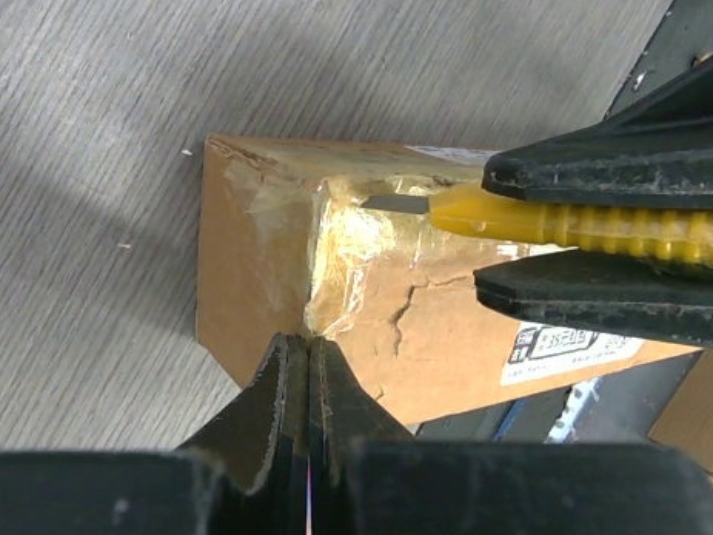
### Which one is deeper in the image, the yellow knife at (625, 228) or the express box at (262, 261)? Answer in JSON.
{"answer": "express box"}

### Is point (248, 335) farther from the camera than point (314, 218)? Answer in JSON.
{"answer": true}

### Which of the two, point (524, 262) or point (127, 195), is further from the camera? Answer in JSON.
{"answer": "point (127, 195)"}

### How far off is the tape at (364, 245) from whoever took this picture in millimeters? A rough figure will do. Answer in JSON.
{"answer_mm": 141}

### Tell me whether point (334, 386) is closer to the camera than point (316, 323). Answer in JSON.
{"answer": true}

### Estimate how far from the lens point (550, 73) is. (Unit: millimeters) A rough figure will do. Answer in JSON.
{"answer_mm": 269}

